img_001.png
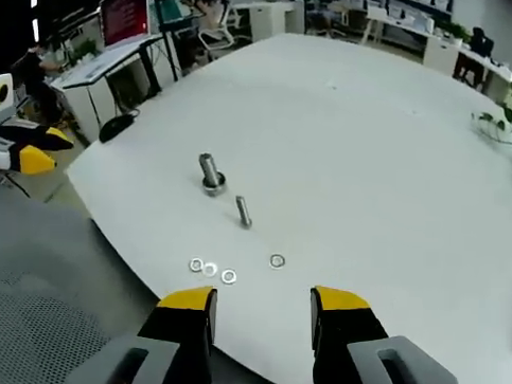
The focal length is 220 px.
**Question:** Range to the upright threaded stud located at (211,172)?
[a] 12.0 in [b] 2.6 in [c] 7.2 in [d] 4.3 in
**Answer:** [a]

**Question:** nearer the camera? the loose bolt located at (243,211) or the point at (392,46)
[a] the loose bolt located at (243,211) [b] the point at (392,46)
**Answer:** [a]

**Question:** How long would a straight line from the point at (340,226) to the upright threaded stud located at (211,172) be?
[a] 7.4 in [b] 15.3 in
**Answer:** [a]

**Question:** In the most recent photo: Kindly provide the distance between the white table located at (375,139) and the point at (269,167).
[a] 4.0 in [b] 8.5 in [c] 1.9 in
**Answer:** [b]

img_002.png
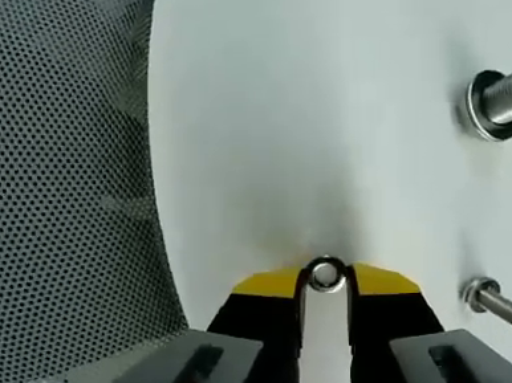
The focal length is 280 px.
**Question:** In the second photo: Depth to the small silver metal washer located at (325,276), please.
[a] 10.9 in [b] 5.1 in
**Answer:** [b]

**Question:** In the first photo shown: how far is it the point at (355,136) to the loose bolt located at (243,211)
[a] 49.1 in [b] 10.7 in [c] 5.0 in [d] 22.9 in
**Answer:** [b]

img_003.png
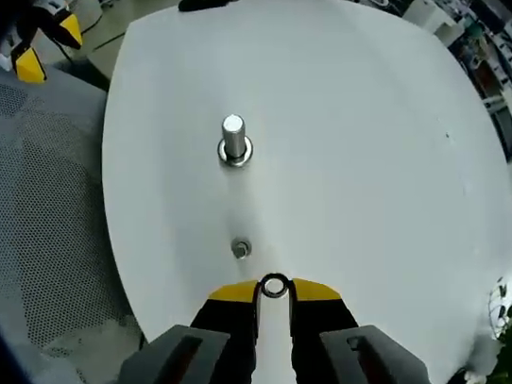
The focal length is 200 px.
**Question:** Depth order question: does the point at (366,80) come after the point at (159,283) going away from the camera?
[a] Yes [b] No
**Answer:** [a]

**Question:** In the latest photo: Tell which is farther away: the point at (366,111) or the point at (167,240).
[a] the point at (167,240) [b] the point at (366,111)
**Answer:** [b]

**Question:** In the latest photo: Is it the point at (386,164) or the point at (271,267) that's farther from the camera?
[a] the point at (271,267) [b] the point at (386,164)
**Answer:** [b]

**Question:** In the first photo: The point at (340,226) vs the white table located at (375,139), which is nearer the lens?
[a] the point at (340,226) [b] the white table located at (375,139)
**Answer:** [a]

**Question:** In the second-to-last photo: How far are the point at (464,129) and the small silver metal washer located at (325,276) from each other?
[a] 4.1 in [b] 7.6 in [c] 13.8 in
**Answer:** [a]

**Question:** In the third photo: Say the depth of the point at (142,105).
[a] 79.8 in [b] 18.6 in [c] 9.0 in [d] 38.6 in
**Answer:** [c]

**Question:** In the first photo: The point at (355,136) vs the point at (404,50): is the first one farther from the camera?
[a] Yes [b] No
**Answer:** [b]

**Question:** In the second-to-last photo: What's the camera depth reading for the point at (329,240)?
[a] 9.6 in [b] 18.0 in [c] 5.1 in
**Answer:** [c]

